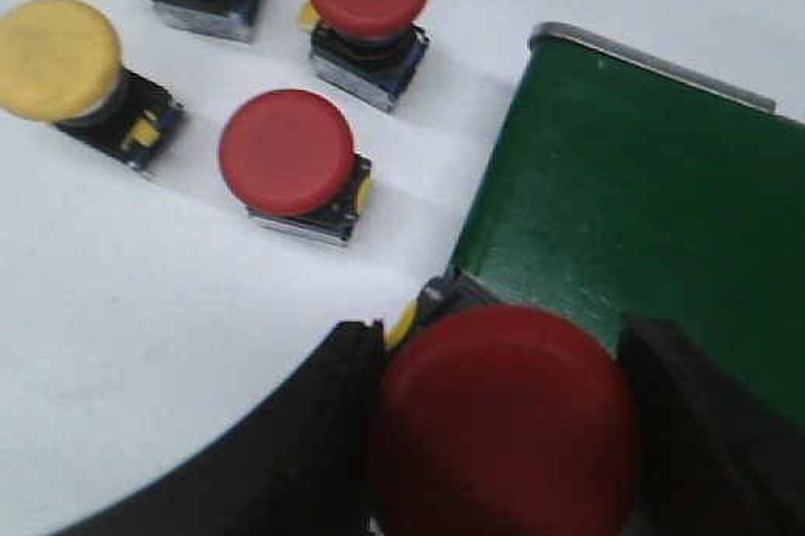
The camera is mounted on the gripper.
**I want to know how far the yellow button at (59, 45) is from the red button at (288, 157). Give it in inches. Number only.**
2.9

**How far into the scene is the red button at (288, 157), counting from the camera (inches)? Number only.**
8.6

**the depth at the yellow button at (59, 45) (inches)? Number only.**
8.7

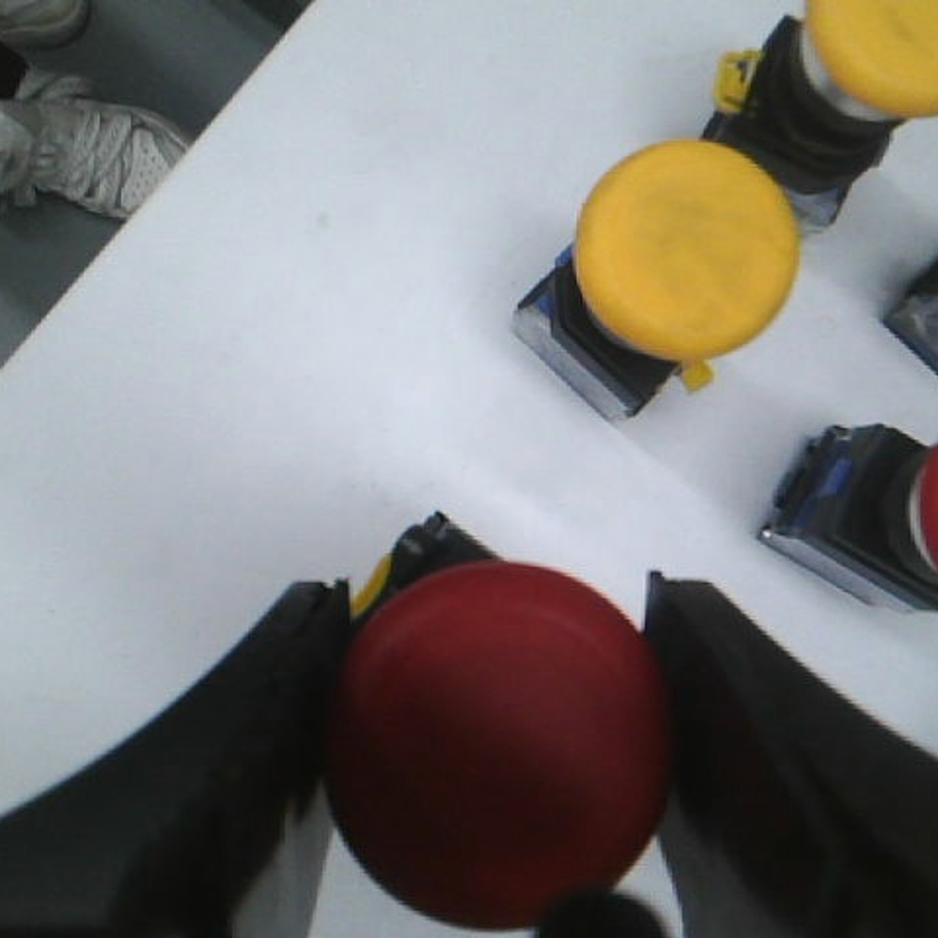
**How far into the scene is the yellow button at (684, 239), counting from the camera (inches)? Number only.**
6.3

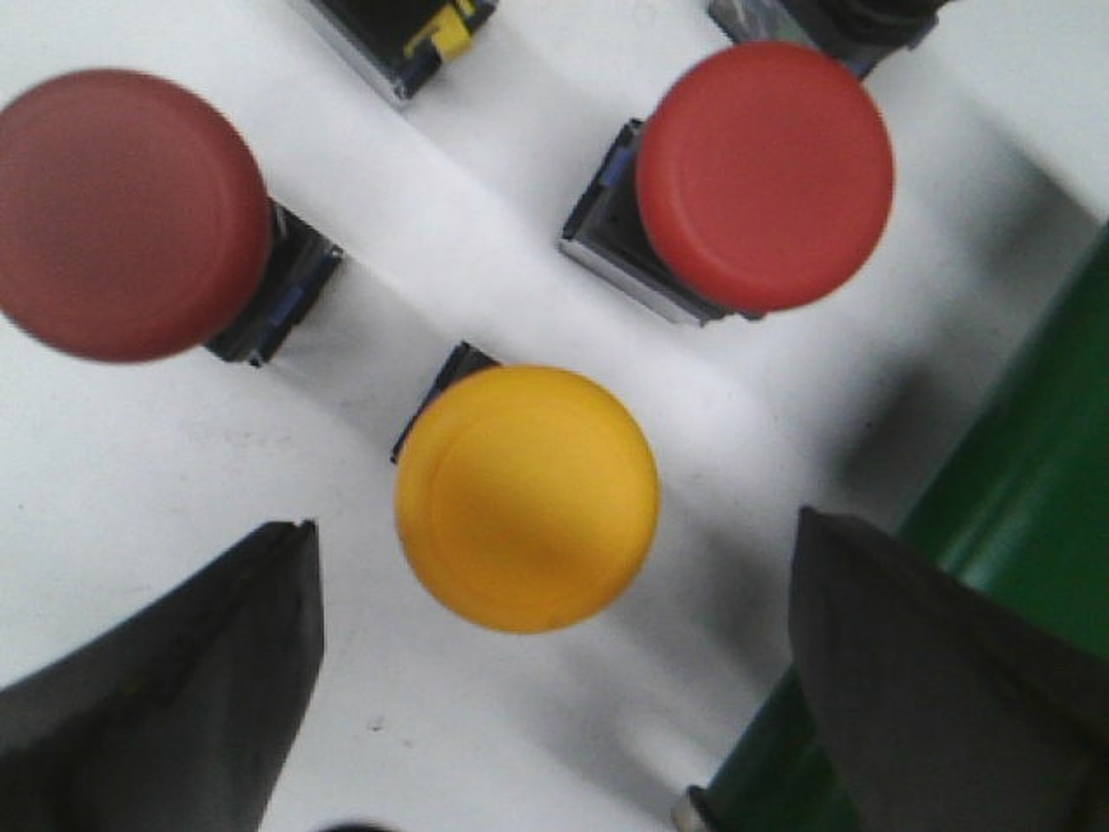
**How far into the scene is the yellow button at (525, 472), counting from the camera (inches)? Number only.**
4.7

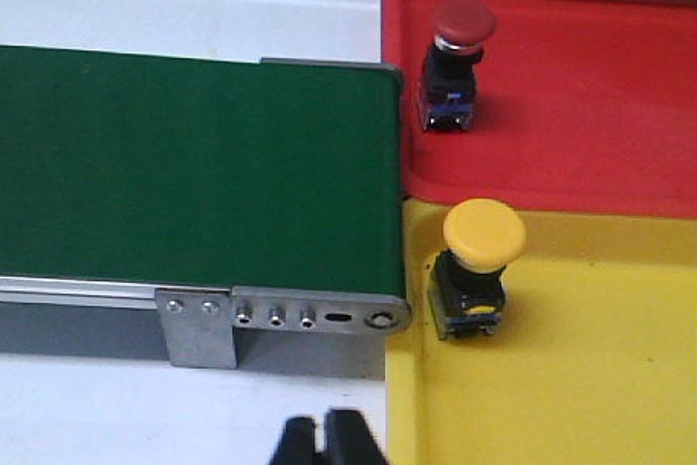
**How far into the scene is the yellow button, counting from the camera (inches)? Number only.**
13.4

